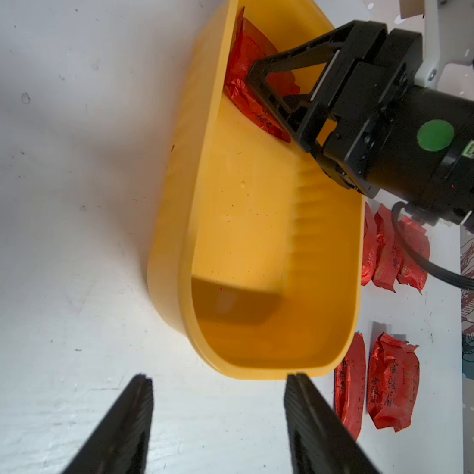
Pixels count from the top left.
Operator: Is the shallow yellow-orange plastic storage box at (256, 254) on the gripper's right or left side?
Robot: right
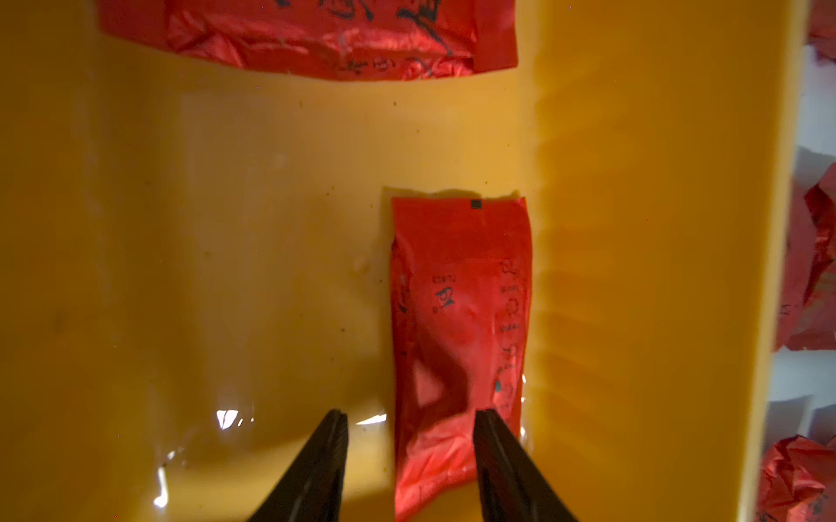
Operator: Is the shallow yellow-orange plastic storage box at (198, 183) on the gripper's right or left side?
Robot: left
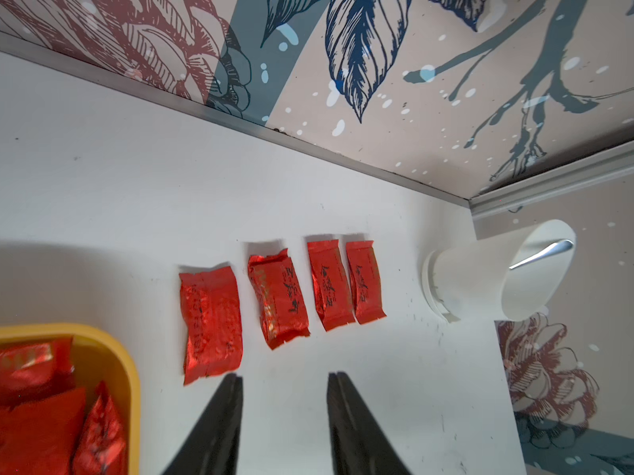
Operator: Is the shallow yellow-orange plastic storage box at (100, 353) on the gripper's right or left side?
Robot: left
